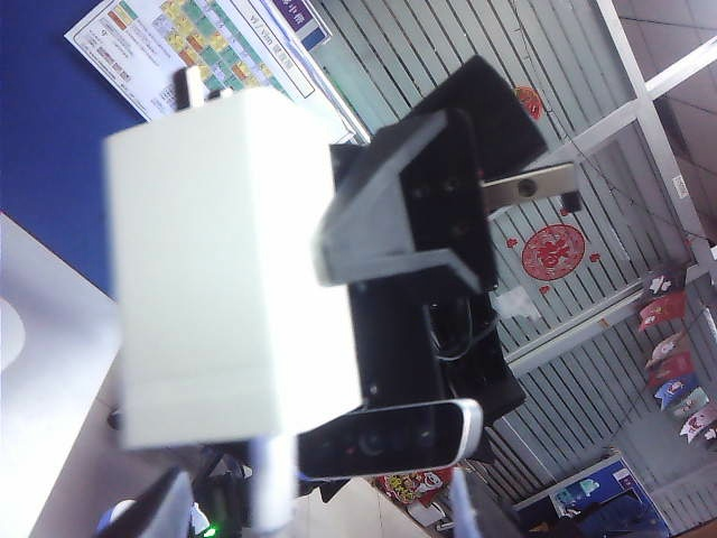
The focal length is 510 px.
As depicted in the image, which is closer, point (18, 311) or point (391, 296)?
point (391, 296)

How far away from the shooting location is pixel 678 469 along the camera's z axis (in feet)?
10.736

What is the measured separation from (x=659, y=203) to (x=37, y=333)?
2474 millimetres

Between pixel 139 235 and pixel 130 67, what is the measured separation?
0.608m

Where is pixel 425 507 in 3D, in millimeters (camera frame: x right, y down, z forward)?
(325, 1348, 2911)

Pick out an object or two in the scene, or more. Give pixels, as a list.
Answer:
- cable (267, 488)

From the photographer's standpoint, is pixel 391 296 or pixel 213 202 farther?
pixel 391 296

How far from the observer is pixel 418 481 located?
279.2 cm

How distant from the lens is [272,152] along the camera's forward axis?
99 millimetres

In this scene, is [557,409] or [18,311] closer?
[18,311]

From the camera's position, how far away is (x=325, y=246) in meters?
0.105

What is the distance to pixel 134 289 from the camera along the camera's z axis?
4.01 inches

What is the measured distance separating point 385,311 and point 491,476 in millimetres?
3234

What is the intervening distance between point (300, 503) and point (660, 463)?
7.864 feet

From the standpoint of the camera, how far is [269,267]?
0.305ft

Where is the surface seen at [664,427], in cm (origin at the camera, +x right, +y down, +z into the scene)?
(177.8, 94.2, 306.4)

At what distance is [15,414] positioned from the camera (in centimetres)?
54.4

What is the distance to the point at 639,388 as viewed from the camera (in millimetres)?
2881
